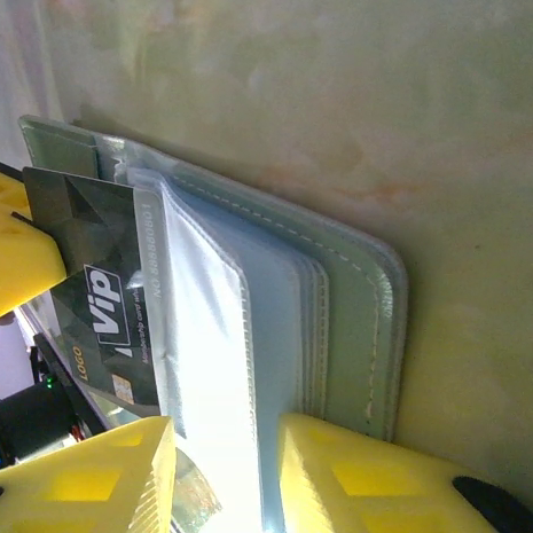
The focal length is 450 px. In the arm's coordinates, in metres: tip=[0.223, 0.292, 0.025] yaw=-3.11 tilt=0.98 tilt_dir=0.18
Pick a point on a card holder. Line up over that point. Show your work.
Card holder: pixel (355, 294)
Going straight down, the gripper lands at: (252, 419)
Error right in the image ~ 0.015 m
Error up in the image ~ 0.039 m
Image right, in the arm's axes = (cos(yaw), sin(yaw)) = (cos(-3.11), sin(-3.11)) = (-1.000, -0.032)
Image up, in the arm's axes = (-sin(yaw), cos(yaw)) = (0.032, -1.000)
Move = error right * image right + error up * image up = 0.015 * (-1.000, -0.032) + 0.039 * (0.032, -1.000) = (-0.014, -0.039) m
New position = tip + move = (0.223, 0.292) + (-0.014, -0.039) = (0.209, 0.253) m
Length of the move = sqrt((-0.014)**2 + (-0.039)**2) = 0.041 m
Lined up before the move (within 0.02 m)? 0.041 >= 0.02, so no
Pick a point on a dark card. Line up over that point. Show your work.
Dark card: pixel (95, 276)
Going straight down, the gripper lands at: (252, 419)
Error right in the image ~ -0.067 m
Error up in the image ~ 0.004 m
Image right, in the arm's axes = (cos(yaw), sin(yaw)) = (cos(-3.11), sin(-3.11)) = (-1.000, -0.032)
Image up, in the arm's axes = (-sin(yaw), cos(yaw)) = (0.032, -1.000)
Move = error right * image right + error up * image up = -0.067 * (-1.000, -0.032) + 0.004 * (0.032, -1.000) = (0.067, -0.002) m
New position = tip + move = (0.223, 0.292) + (0.067, -0.002) = (0.290, 0.290) m
Length of the move = sqrt(0.067**2 + (-0.002)**2) = 0.067 m
Lined up before the move (within 0.02 m)? 0.067 >= 0.02, so no
